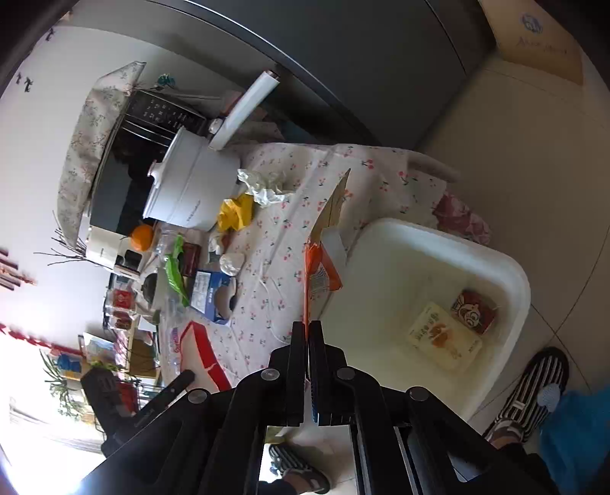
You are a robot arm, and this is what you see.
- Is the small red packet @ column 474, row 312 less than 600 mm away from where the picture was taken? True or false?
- true
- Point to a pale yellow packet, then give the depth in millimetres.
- column 444, row 340, 385 mm
